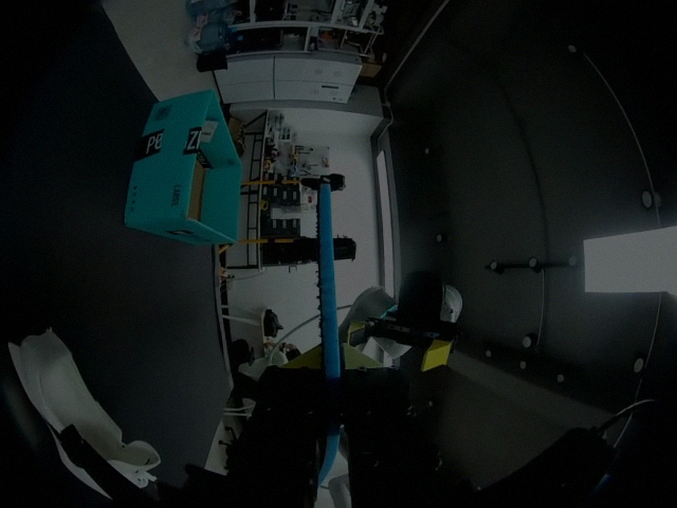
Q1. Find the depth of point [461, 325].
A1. 8.7 feet

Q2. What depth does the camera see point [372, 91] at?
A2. 9.7 feet

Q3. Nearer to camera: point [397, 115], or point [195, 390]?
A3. point [195, 390]

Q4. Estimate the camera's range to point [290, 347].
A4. 8.2 feet

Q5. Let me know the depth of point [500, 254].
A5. 6.6 feet

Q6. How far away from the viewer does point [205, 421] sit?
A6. 1.6 feet

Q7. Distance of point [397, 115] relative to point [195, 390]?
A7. 13.1 feet

